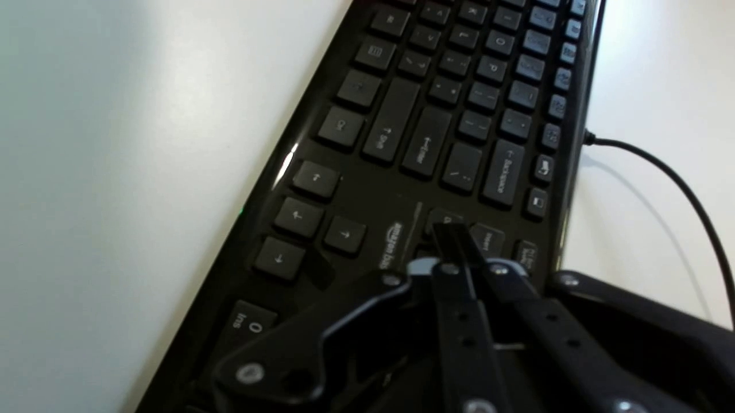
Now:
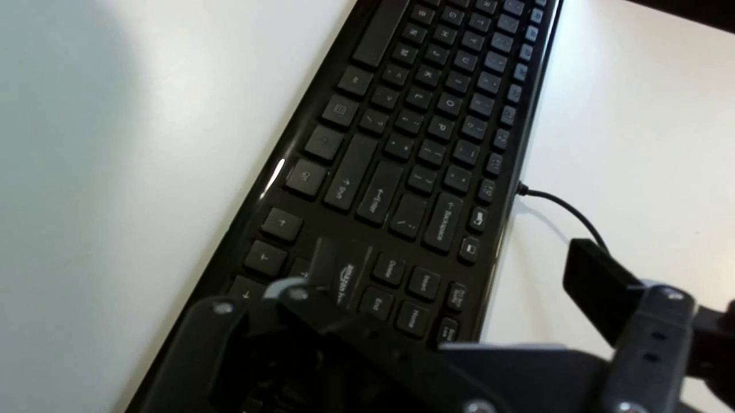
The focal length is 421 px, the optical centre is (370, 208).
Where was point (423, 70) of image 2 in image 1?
[466, 7]
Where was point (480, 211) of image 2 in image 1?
[545, 159]
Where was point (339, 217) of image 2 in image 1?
[381, 170]
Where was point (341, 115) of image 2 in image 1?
[376, 58]
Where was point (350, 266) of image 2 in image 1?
[398, 225]
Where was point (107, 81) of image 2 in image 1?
[113, 30]
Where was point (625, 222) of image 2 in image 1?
[707, 175]
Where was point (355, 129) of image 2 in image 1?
[394, 73]
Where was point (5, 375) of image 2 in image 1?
[5, 357]
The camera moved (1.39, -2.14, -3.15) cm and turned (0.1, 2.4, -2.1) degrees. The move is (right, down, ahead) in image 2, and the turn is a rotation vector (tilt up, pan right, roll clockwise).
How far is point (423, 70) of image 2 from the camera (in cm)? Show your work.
In image 1: (466, 7)
Lens distortion: small
Corrected for the turn = (466, 7) rotated by (-0.1, -2.4, 2.1) degrees = (455, 13)
Disparity in y = 13 − 70 = -57 px
Pixels from centre = 13 − 208 = -195 px
Depth = (focal length × move down − pixels from centre × move ahead) / disparity = (421 × (-2.14) − (-195) × (-3.15)) / (-57) = (-900.94 − 614.25) / (-57) = -1515.19 / (-57) = 26.6 cm
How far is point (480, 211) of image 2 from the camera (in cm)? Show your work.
In image 1: (545, 159)
Lens distortion: small
Corrected for the turn = (545, 159) rotated by (-0.1, -2.4, 2.1) degrees = (526, 167)
Disparity in x = 526 − 480 = 46 px
Pixels from centre = 526 − 370 = 156 px
Depth = (focal length × move right − pixels from centre × move ahead) / disparity = (421 × 1.39 − 156 × (-3.15)) / 46 = (585.19 − (-491.4)) / 46 = 1076.59 / 46 = 23.4 cm
